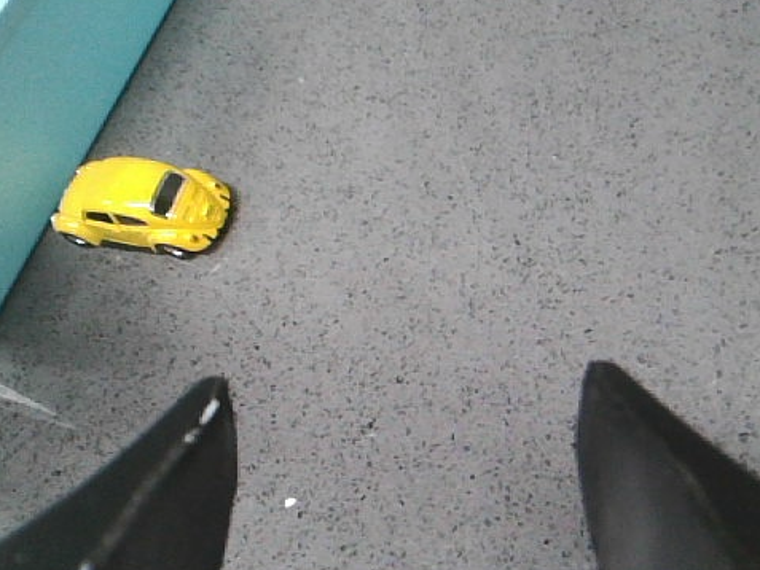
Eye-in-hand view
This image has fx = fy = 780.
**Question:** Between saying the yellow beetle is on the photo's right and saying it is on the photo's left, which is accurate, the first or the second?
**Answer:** The second.

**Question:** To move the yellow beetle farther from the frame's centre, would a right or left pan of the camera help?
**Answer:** Right.

